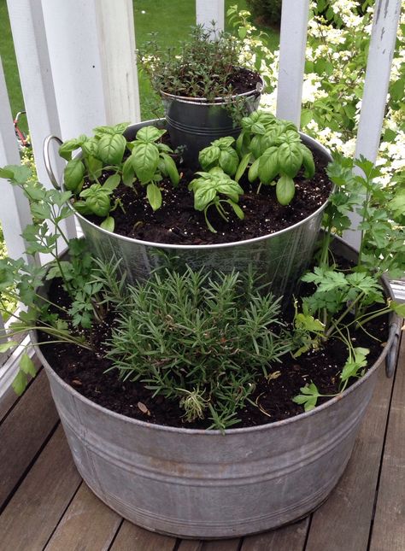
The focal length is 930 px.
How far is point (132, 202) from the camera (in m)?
1.64
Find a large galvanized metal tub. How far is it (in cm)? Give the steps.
Pixel: (214, 462)
Edges: (78, 467), (349, 454)
Span in the image = √((349 - 78)² + (467 - 454)²) = 271 px
True span ≈ 44.8 cm
Depth = focal length · true span / span in the image = 930 · 44.8 / 271 = 153.7 cm
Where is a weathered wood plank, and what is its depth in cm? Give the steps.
Pixel: (279, 538)
Edges: (241, 548), (307, 531)
Span in the image = √((307 - 241)² + (548 - 531)²) = 68 px
True span ≈ 12.1 cm
Depth = focal length · true span / span in the image = 930 · 12.1 / 68 = 165.5 cm
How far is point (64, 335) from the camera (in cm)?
163.9
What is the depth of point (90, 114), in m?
1.94
